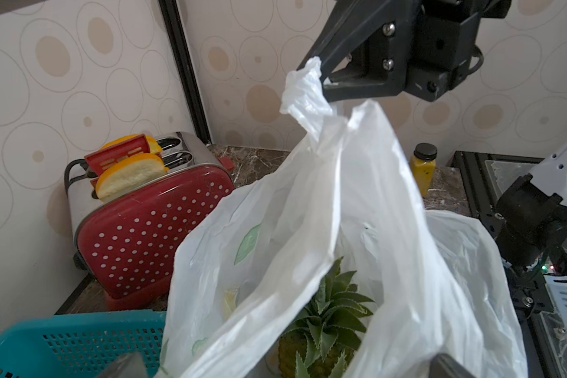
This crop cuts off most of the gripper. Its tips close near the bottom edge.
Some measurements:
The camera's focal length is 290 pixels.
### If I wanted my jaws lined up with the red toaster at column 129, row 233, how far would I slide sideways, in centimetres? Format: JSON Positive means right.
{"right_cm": -22.5}

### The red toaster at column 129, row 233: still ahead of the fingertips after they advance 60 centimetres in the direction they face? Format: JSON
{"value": false}

